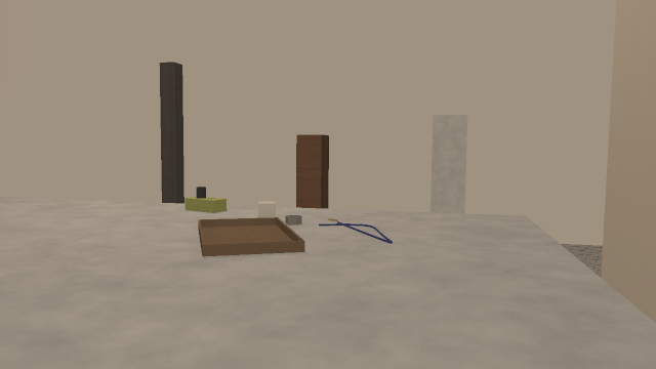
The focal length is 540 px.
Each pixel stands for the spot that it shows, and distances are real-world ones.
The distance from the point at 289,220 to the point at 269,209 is 2.5 inches.
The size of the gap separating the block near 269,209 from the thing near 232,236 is 2.5 inches.
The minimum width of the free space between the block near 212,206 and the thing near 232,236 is 7.1 inches.
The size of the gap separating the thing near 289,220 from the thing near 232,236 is 0.9 inches.
